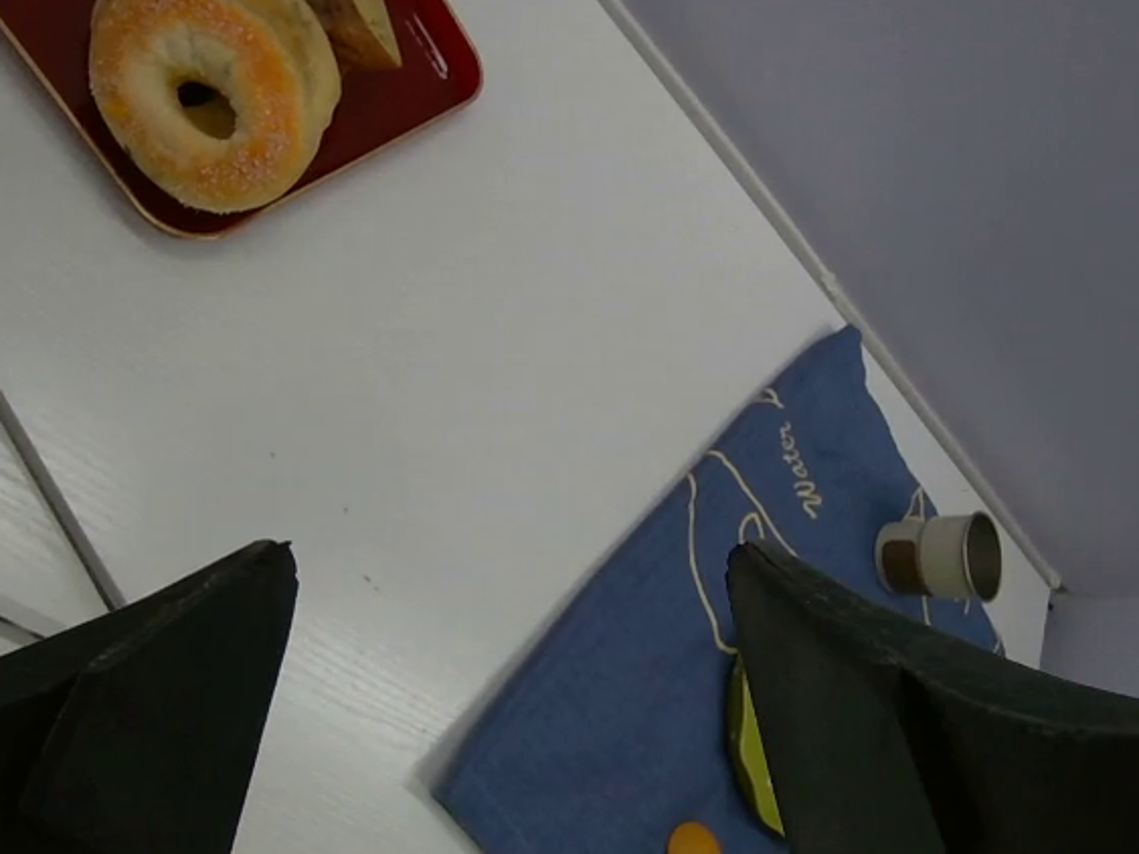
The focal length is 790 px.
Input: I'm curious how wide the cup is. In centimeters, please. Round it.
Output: 7 centimetres
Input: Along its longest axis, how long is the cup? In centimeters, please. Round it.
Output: close to 11 centimetres
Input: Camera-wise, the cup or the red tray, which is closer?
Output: That would be the red tray.
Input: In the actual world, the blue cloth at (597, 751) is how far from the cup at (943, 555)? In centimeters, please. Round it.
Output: Estimated: 36 centimetres.
